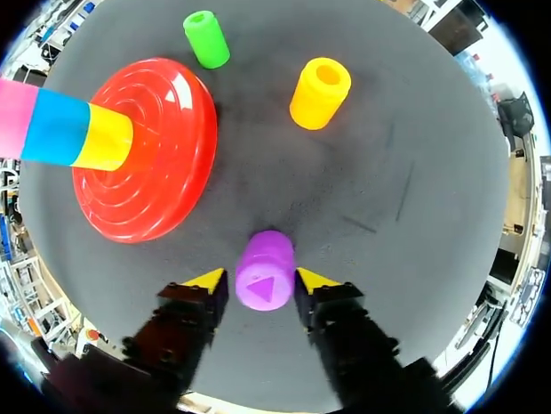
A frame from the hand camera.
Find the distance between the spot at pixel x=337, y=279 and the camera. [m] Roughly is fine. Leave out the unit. 0.14
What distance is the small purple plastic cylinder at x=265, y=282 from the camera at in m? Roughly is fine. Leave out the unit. 0.09
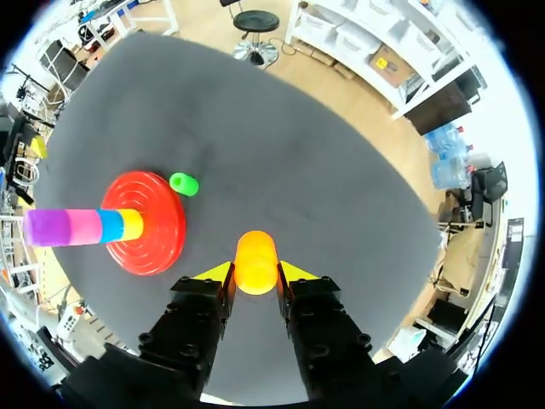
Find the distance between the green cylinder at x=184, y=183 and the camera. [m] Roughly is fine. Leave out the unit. 0.21
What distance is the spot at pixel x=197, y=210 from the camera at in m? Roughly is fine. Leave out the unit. 0.26
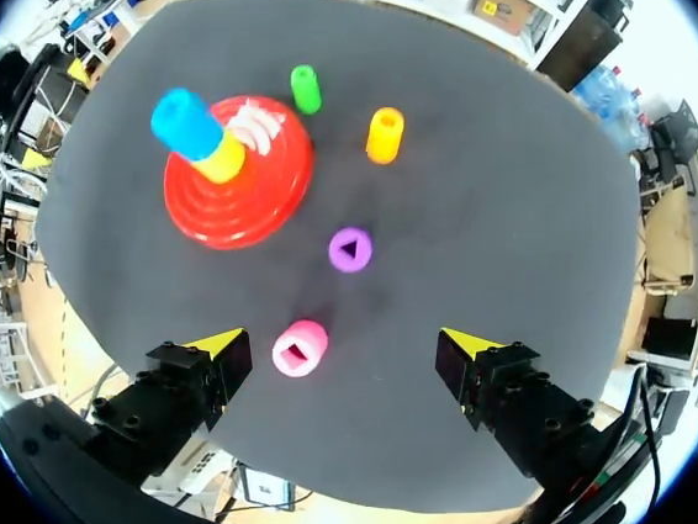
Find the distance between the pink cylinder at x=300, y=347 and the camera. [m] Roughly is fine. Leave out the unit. 0.18
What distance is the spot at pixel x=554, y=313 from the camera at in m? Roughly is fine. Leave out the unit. 0.23
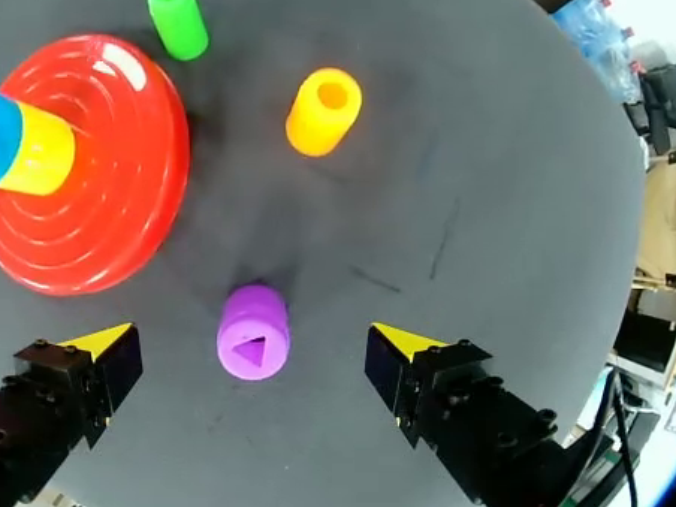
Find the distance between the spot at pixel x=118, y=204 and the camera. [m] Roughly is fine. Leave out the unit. 0.13
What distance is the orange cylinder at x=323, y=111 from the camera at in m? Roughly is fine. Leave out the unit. 0.12
